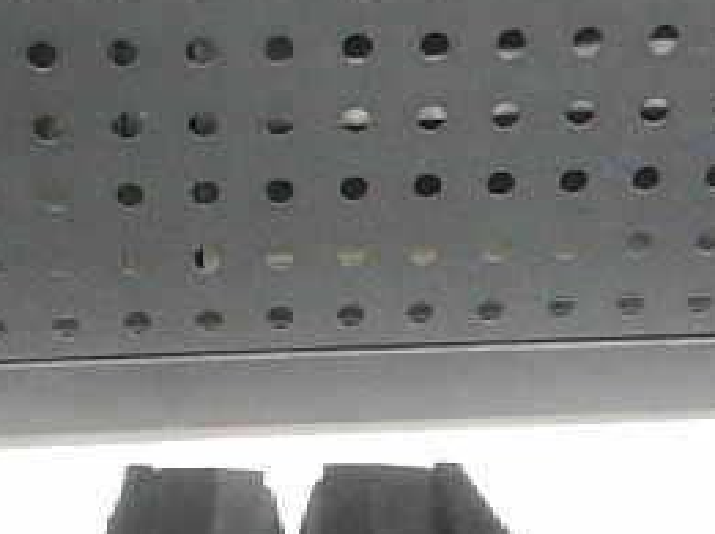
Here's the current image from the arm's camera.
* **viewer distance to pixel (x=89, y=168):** 27.6 centimetres
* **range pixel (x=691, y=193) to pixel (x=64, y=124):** 13.4 centimetres
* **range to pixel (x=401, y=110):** 27.8 centimetres
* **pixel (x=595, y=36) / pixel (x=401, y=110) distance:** 4.3 centimetres
